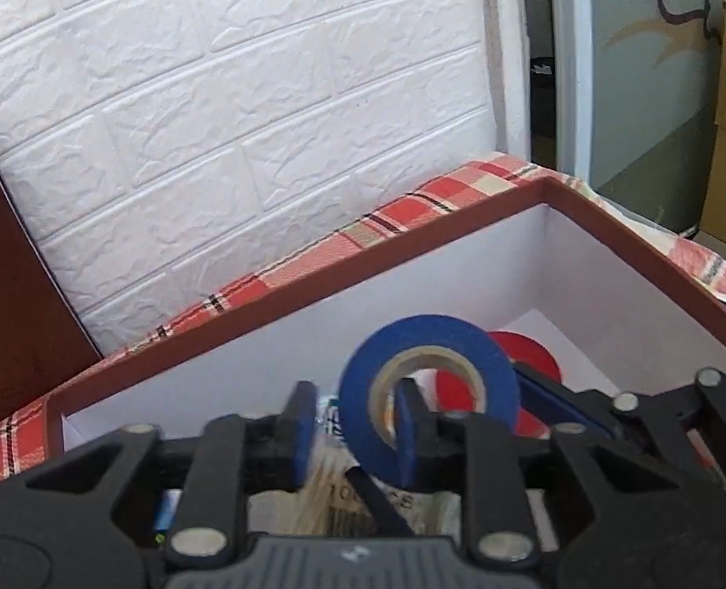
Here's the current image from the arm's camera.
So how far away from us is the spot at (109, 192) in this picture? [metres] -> Approximately 0.364 metres.
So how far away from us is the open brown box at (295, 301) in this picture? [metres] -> Approximately 0.247 metres.
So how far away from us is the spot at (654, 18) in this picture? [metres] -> Approximately 0.662 metres.
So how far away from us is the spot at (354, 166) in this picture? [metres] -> Approximately 0.495 metres.
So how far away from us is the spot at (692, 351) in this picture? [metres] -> Approximately 0.214 metres.
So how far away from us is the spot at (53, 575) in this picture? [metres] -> Approximately 0.049 metres.
